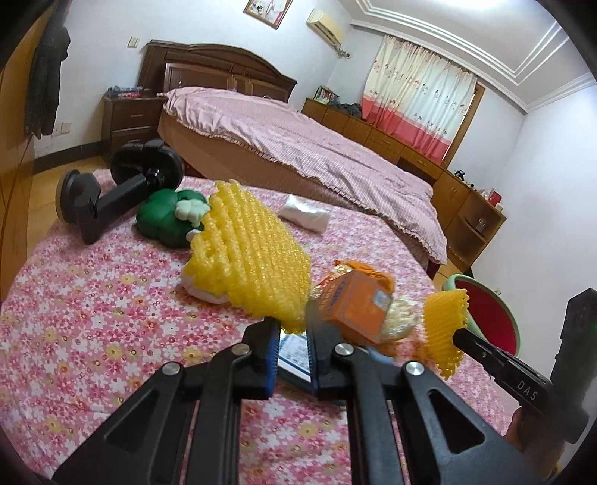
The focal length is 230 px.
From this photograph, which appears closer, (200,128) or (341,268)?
(341,268)

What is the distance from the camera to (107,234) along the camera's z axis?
18.1cm

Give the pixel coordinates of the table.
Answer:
(93, 317)

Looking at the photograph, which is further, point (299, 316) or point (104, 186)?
point (104, 186)

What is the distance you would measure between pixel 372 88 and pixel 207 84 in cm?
237.3

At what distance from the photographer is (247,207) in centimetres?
10.0

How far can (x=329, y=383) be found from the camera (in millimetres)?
66

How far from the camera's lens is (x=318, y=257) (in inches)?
11.17

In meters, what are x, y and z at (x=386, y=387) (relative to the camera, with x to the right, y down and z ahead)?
(0.031, 0.048, 0.063)

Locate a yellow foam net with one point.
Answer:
[254, 254]

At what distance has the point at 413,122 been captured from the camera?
8.713ft

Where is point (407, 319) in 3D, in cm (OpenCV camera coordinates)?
(9.7, 6.3, 17.4)

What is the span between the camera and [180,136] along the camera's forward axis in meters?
1.20

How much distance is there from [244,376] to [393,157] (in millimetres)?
3252

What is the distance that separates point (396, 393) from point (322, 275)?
7.75 inches

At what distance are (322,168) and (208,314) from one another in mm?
882

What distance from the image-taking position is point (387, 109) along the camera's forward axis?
2.69m

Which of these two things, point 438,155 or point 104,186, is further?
point 438,155

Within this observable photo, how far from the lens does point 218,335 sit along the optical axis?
159mm
